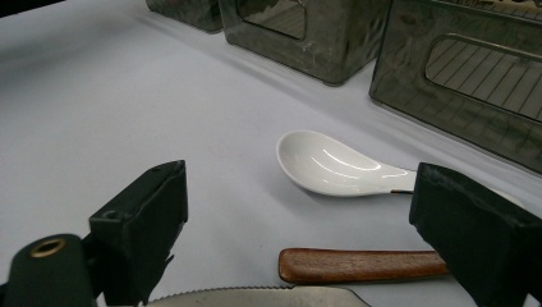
- how big is the white ceramic spoon at (322, 164) lengthwise
Answer in centimetres. Answer in JSON.
- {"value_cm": 7}
- Estimate the camera's range to the white ceramic spoon at (322, 164). Answer in centimetres. Answer in JSON.
- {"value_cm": 17}
- Give me the depth of the wooden handle at (309, 265). Answer in centimetres. Answer in JSON.
- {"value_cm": 13}
